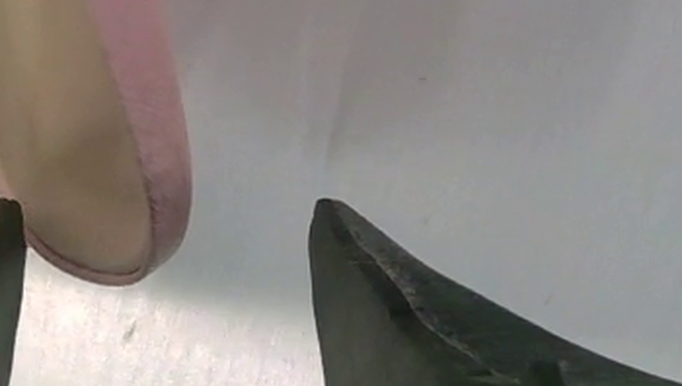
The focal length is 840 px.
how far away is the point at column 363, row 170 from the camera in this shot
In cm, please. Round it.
The estimated depth of the point at column 363, row 170 from the camera is 16 cm.

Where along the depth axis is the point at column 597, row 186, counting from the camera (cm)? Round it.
In this image, the depth of the point at column 597, row 186 is roughly 17 cm.

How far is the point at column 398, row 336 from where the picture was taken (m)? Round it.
The estimated depth of the point at column 398, row 336 from the camera is 0.10 m.

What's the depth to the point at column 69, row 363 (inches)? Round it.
Along the camera's viewing axis, the point at column 69, row 363 is 7 in out.

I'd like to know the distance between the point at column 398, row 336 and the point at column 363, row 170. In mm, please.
From the point at column 398, row 336 to the point at column 363, row 170 it is 68 mm.

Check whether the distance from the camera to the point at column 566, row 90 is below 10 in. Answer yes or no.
yes

